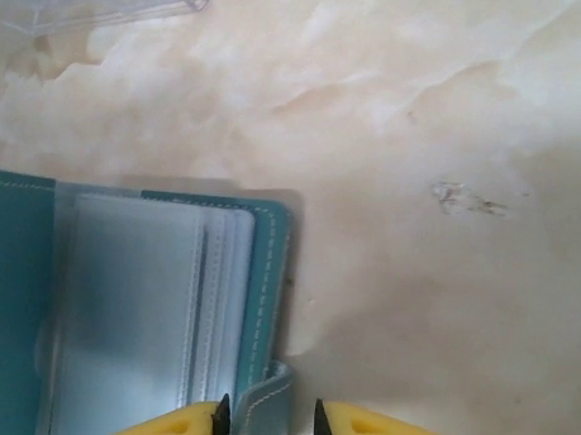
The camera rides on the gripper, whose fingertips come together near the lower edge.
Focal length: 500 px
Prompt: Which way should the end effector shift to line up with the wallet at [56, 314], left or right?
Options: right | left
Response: left

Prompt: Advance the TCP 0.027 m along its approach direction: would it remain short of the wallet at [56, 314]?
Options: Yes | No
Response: Yes

